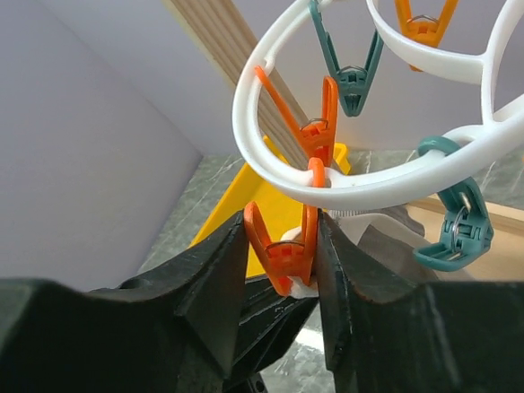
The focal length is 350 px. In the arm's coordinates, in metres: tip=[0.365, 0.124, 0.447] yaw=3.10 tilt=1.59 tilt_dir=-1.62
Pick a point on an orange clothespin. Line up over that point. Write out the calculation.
Orange clothespin: pixel (316, 136)
Spot straight below the gripper: (460, 391)
Error right in the picture ≈ 0.021 m (measured in the arm's xy plane; from this camera angle, the point appears left of the landing spot)
Error up in the picture ≈ 0.035 m
Picture right, in the arm's axes = (cos(yaw), sin(yaw)) = (cos(3.10), sin(3.10)) = (-0.999, 0.042)
Picture up, in the arm's axes = (-sin(yaw), cos(yaw)) = (-0.042, -0.999)
Move = error right * picture right + error up * picture up = 0.021 * (-0.999, 0.042) + 0.035 * (-0.042, -0.999) = (-0.022, -0.034) m
Target = tip + move = (0.365, 0.124) + (-0.022, -0.034) = (0.343, 0.090) m
Distance to move = sqrt((-0.022)^2 + (-0.034)^2) = 0.040 m
Lined up before the move (within 0.02 m)? 0.040 >= 0.02, so no
